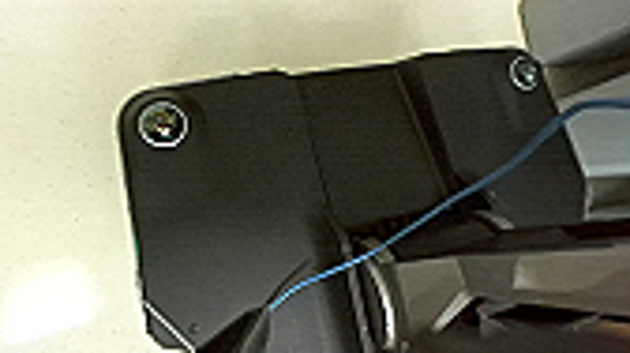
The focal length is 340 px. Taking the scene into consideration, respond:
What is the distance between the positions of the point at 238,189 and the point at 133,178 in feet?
0.386

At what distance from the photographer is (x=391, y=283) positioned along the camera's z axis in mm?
324

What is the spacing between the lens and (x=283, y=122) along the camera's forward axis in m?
0.435

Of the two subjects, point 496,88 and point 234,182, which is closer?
point 234,182

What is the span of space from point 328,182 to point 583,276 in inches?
12.09

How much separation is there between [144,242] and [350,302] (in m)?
0.241

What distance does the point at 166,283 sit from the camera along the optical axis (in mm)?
382

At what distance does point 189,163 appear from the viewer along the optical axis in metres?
0.405

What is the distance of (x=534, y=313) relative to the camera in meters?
0.262

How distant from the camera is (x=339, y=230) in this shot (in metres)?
0.380

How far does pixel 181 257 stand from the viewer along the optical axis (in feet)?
1.275

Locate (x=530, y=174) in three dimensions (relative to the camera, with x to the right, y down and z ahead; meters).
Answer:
(0.324, -0.003, 0.512)

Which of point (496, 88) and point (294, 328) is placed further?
point (496, 88)

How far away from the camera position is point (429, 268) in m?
0.301

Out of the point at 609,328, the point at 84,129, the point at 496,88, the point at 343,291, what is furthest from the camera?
the point at 84,129

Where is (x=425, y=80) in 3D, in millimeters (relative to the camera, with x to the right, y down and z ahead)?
(162, -141, 499)

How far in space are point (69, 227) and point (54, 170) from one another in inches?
4.20

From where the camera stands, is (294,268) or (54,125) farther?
(54,125)

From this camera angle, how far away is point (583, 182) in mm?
534

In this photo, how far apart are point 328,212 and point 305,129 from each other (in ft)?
0.360

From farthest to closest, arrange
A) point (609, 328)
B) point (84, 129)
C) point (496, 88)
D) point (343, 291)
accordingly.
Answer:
point (84, 129)
point (496, 88)
point (343, 291)
point (609, 328)

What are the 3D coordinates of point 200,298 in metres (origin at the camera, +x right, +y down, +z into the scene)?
(-0.129, 0.137, 0.383)

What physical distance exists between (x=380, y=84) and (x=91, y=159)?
0.540 meters
